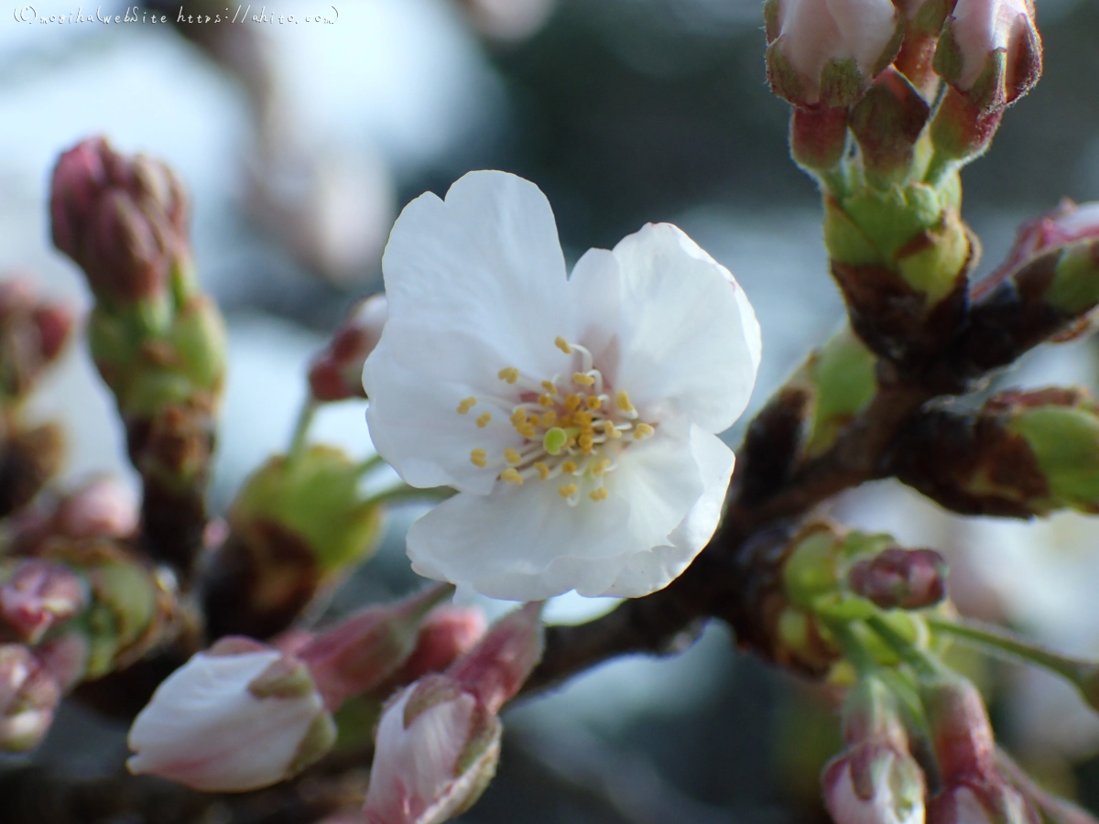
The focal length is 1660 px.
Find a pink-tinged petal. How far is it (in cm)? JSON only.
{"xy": [477, 281], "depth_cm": 11.8}
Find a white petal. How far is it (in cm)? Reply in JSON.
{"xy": [520, 540], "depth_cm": 11.6}
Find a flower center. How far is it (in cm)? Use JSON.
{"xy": [560, 428], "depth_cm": 12.7}
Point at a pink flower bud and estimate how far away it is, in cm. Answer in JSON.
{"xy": [232, 720], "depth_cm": 11.6}
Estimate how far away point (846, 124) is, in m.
0.114
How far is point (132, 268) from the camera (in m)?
0.144
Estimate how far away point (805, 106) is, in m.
0.113
